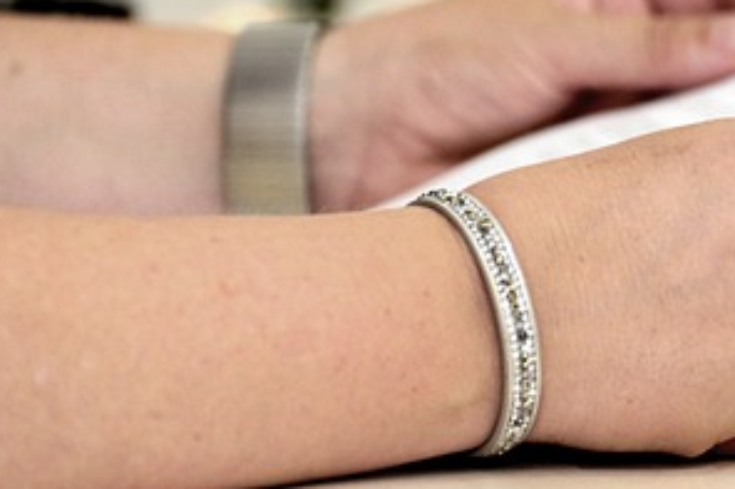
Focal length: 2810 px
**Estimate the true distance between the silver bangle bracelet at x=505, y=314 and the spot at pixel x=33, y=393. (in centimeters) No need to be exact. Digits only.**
11

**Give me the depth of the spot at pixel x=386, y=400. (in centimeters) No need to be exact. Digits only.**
66

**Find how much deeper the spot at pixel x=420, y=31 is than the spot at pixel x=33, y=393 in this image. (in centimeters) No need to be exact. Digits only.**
37

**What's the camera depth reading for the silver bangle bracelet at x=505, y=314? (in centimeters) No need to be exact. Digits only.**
67

